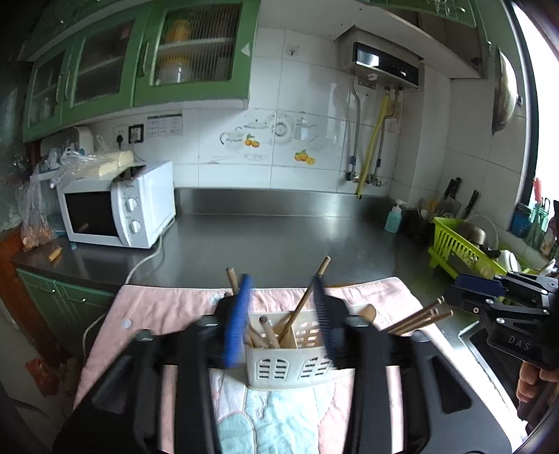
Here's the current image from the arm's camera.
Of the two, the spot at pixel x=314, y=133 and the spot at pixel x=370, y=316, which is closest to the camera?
the spot at pixel x=370, y=316
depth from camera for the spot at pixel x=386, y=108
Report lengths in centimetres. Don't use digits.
eighty-two centimetres
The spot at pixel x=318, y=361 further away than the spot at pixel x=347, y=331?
yep
